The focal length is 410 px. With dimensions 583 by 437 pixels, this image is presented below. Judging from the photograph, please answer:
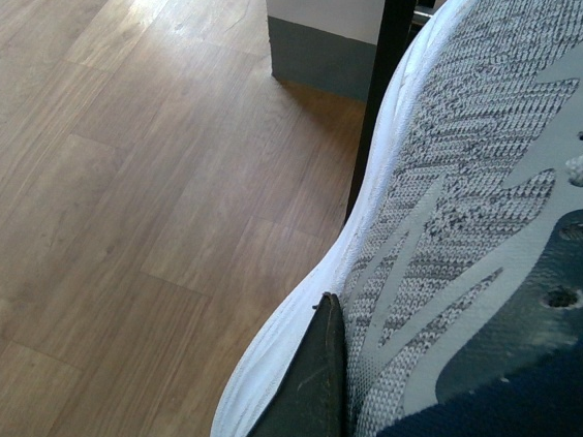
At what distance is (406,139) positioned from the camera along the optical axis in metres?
0.111

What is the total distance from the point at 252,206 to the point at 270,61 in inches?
13.05

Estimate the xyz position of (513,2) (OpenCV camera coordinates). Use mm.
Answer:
(61, -59, 110)

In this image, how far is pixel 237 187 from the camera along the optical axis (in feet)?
2.333

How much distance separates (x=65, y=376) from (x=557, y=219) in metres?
0.681

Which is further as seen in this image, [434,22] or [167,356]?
[167,356]

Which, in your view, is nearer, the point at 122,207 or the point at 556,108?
the point at 556,108

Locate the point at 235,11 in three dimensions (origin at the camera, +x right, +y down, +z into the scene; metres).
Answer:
(-0.122, -0.448, 0.894)

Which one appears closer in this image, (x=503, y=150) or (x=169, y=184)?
(x=503, y=150)

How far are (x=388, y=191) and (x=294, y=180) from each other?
614 mm

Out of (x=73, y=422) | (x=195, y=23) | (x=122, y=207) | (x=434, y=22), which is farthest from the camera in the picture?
(x=195, y=23)

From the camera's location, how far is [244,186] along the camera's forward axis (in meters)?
0.712

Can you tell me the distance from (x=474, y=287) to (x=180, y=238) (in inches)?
25.39

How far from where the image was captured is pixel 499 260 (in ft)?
0.212

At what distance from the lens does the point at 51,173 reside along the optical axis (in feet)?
2.401

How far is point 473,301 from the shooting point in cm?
6.3

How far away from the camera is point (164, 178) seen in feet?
2.368

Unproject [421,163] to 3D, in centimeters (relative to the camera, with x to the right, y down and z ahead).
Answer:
(3.1, -1.3, 9.8)

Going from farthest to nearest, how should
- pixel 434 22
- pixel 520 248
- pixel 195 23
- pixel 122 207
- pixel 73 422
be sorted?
pixel 195 23
pixel 122 207
pixel 73 422
pixel 434 22
pixel 520 248

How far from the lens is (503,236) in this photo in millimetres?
68

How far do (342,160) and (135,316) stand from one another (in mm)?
421

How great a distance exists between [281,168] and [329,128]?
0.122 metres

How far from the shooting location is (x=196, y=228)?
68.1 centimetres
